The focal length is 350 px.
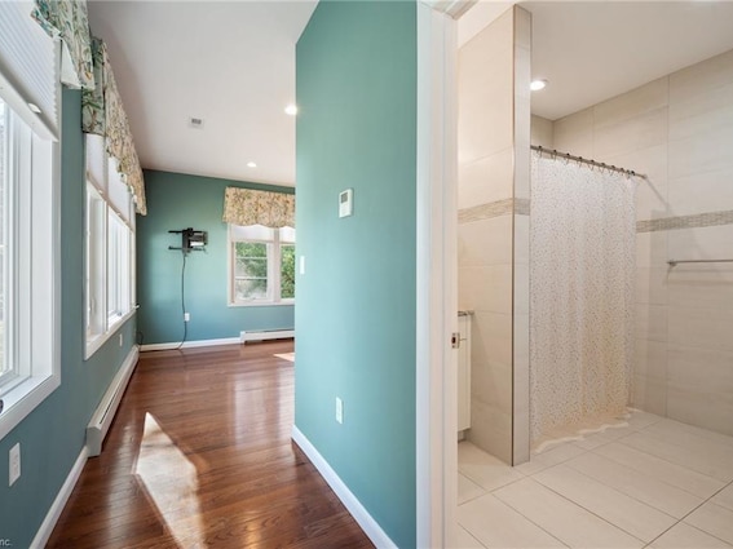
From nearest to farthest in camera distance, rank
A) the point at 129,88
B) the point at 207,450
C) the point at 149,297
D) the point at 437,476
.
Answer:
the point at 437,476 < the point at 207,450 < the point at 129,88 < the point at 149,297

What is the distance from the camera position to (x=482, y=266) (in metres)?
2.19

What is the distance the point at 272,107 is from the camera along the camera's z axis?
130 inches

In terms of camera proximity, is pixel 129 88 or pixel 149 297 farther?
pixel 149 297

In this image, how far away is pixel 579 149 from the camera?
3.17 meters

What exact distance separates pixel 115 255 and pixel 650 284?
5116 millimetres

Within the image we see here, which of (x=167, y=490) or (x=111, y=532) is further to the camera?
(x=167, y=490)

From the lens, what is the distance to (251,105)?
3257 mm

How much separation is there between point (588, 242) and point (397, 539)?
2284 millimetres

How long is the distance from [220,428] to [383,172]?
223 centimetres

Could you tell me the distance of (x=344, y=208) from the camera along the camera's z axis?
5.70 feet

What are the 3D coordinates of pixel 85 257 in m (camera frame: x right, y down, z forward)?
(-1.69, -0.10, 2.21)

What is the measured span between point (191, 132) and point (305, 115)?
2316 millimetres

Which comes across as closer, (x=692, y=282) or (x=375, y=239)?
(x=375, y=239)

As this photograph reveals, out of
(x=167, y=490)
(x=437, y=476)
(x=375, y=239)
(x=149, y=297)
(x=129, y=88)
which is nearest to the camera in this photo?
(x=437, y=476)

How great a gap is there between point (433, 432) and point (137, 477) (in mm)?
1780

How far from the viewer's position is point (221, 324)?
5734 millimetres

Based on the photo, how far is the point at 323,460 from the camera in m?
1.97

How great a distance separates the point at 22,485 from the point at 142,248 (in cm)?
453

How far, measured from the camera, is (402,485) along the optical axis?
1307mm

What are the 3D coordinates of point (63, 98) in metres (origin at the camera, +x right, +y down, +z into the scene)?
(-1.46, -0.85, 1.77)

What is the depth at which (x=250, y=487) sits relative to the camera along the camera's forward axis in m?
1.87

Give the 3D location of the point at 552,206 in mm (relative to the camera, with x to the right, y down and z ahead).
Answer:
(1241, -457, 2301)
